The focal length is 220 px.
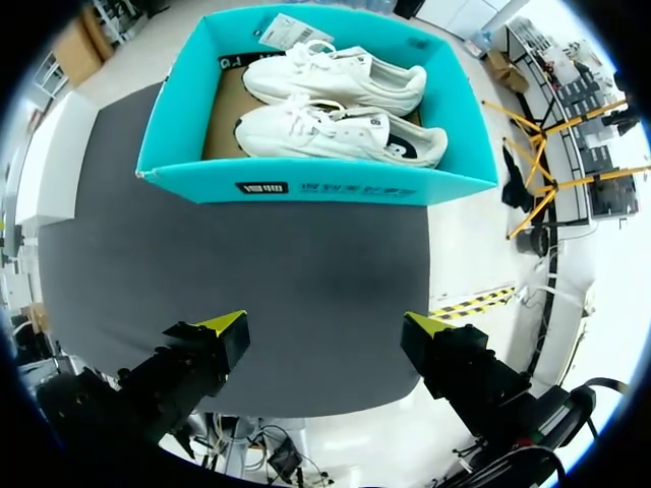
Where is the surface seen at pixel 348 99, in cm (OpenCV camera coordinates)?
(3.2, -21.6, 27.9)

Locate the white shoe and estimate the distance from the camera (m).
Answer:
(342, 134), 0.219 m

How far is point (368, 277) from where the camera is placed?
33.0 centimetres

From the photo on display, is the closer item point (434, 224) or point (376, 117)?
point (376, 117)

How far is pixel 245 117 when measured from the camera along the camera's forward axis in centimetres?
25.2

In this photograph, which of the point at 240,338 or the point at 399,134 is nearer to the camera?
the point at 240,338

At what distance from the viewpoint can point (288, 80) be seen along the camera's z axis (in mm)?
253

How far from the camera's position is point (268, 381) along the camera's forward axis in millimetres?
304

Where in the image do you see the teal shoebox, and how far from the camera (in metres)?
(314, 187), 0.241 metres

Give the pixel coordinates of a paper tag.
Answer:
(288, 34)

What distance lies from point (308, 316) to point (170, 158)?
29.4 centimetres

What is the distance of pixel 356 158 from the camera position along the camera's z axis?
0.809 feet

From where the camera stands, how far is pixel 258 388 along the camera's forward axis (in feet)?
0.987

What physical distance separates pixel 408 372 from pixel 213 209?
1.494 ft

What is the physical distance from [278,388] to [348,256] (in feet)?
0.870

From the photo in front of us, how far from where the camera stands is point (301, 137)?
0.779 ft

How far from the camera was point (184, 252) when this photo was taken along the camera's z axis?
0.947 feet

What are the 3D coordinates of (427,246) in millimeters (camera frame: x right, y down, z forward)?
(174, 12, 346)

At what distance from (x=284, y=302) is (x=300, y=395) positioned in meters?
0.187

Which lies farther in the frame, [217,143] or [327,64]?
[217,143]
